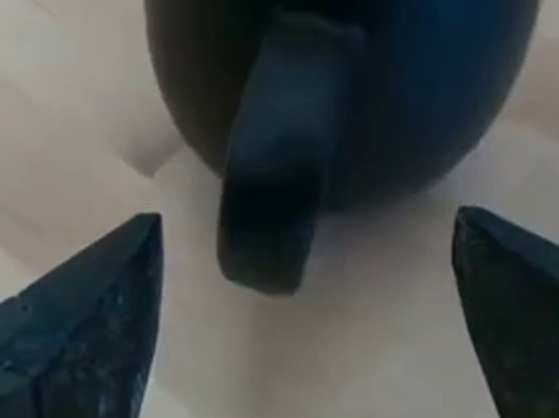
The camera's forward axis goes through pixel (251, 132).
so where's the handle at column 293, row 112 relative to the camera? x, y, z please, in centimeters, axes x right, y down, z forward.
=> (0.8, -0.3, 12.2)
